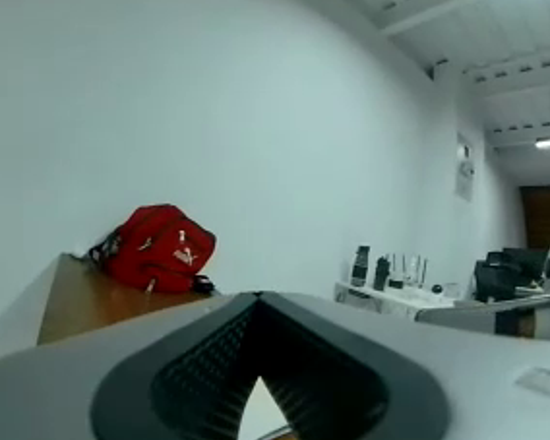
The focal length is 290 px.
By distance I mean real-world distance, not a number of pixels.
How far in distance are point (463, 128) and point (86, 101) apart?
9.997 ft

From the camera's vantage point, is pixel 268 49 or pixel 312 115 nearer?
pixel 268 49

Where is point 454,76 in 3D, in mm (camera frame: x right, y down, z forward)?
(1769, -1296, 2389)

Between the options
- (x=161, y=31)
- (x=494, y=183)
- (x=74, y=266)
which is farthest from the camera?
(x=494, y=183)

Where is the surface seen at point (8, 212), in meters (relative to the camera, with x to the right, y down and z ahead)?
(-0.954, 0.018, 0.823)

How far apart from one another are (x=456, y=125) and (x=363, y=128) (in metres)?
1.21

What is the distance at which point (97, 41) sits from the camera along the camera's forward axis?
0.90 m

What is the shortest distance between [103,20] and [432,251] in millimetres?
2733

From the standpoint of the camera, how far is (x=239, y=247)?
1.41 m

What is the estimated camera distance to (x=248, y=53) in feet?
4.30

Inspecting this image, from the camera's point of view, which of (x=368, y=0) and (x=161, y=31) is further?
(x=368, y=0)

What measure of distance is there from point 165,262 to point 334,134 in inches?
48.81

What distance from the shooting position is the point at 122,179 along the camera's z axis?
105.5 centimetres

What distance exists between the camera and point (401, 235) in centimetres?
225.1

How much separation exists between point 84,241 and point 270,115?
1.04m

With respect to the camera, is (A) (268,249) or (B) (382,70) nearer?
(A) (268,249)

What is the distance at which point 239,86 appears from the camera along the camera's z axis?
130.2 cm

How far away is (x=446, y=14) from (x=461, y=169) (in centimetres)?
137.2

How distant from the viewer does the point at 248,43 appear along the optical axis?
130.4cm

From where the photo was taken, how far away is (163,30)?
1.05 meters

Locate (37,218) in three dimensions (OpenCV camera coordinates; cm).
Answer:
(-86.5, 3.0, 88.8)

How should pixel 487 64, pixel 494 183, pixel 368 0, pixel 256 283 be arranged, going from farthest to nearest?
pixel 494 183 > pixel 487 64 > pixel 368 0 > pixel 256 283

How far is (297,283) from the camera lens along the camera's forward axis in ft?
5.41
